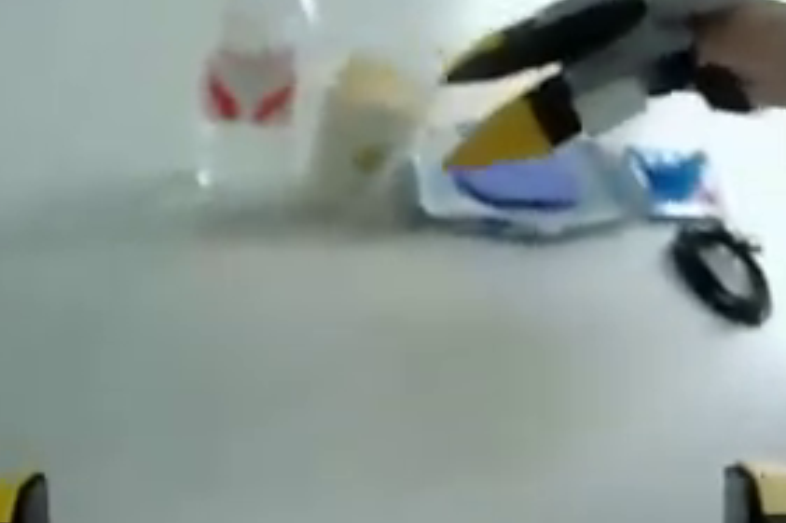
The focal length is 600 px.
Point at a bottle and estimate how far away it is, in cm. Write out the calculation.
Position in the image: (247, 155)
Edges: (213, 46), (302, 56)
Apparent size = sqrt((302 - 213)**2 + (56 - 46)**2) = 90 px
Real size ~ 4.7 cm
Distance from the camera = focal length * real size / apparent size = 600 * 4.7 / 90 = 31.3 cm
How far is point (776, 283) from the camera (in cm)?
44.5
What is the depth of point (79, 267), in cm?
28.7
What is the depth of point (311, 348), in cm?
28.7
